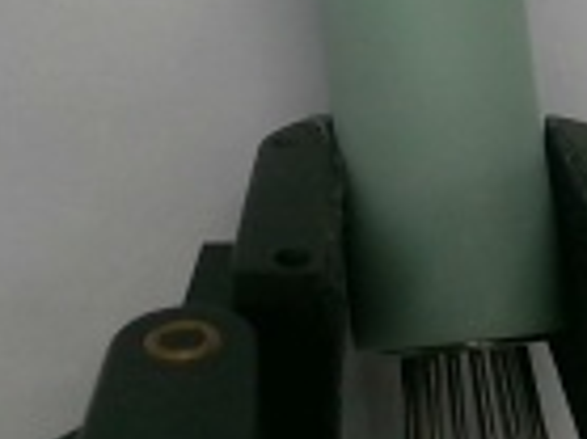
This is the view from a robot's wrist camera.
### Judging from the image, how far is the point at (133, 18) from the point at (141, 246)?
1) 28 mm
2) 14 mm
1

### The point at (365, 6) vs the point at (141, 246), which is nearer the lens?
1) the point at (141, 246)
2) the point at (365, 6)
2

### What's the distance from my viewpoint to the point at (551, 192)?
1) 89 mm
2) 331 mm
3) 172 mm
4) 46 mm
1

### Where along the depth axis is the point at (133, 18), counting from the camera?
1) 225 mm
2) 113 mm
3) 80 mm
4) 160 mm
2

